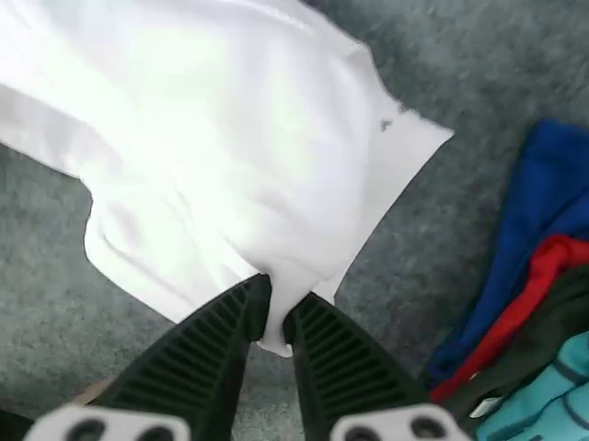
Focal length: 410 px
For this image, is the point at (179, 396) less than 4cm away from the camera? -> No.
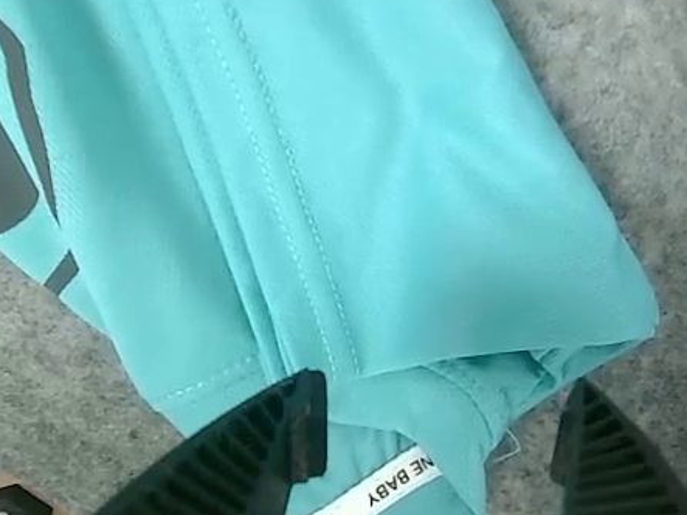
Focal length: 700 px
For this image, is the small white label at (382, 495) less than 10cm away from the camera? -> No.
